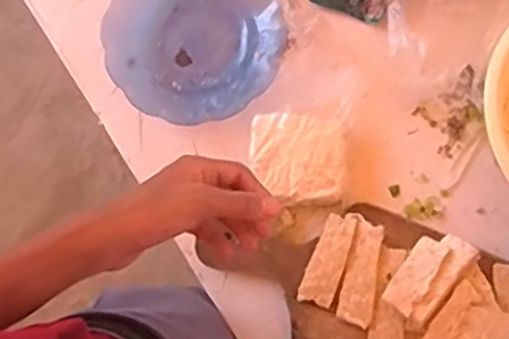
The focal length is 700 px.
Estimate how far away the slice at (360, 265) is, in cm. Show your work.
Opposite edges: (369, 222), (352, 323)
True size: about 9.5 cm
Size in pixels = sqrt((369 - 352)^2 + (323 - 222)^2) = 102 px
Depth = focal length * true size / size in pixels = 700 * 9.5 / 102 = 65.2 cm
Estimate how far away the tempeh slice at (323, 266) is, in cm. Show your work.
Opposite edges: (349, 213), (316, 304)
True size: about 8.9 cm
Size in pixels = sqrt((349 - 316)^2 + (304 - 213)^2) = 97 px
Depth = focal length * true size / size in pixels = 700 * 8.9 / 97 = 64.2 cm
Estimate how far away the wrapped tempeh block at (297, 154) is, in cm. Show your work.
Opposite edges: (249, 159), (346, 159)
True size: about 9.5 cm
Size in pixels = 346 - 249 = 97 px
Depth = focal length * true size / size in pixels = 700 * 9.5 / 97 = 68.6 cm
